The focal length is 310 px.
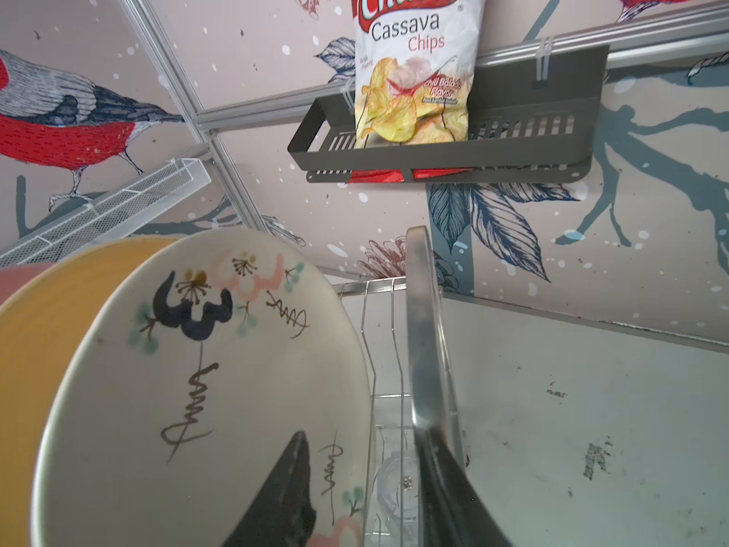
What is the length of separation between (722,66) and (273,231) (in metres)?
0.908

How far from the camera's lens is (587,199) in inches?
18.48

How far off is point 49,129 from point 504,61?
0.771 meters

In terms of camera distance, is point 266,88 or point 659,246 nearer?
point 659,246

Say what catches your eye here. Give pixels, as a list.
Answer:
- cream plate (213, 379)

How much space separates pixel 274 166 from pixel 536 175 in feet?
2.003

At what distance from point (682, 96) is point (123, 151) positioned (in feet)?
3.069

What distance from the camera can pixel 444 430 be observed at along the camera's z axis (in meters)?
0.077

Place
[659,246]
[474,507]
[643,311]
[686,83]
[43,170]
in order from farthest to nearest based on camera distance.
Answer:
[43,170], [643,311], [659,246], [686,83], [474,507]

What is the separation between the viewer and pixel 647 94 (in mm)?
365

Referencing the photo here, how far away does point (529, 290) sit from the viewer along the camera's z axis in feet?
2.026

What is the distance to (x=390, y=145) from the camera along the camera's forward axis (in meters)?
0.391

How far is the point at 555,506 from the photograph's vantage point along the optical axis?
38.9cm

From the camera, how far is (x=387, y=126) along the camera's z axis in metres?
0.387

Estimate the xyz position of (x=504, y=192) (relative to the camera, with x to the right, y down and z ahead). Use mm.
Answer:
(241, -131, 528)

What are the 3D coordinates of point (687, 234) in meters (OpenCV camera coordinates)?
(0.456, -0.052, 0.431)

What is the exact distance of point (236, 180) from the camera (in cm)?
84.6

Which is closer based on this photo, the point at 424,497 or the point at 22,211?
the point at 424,497
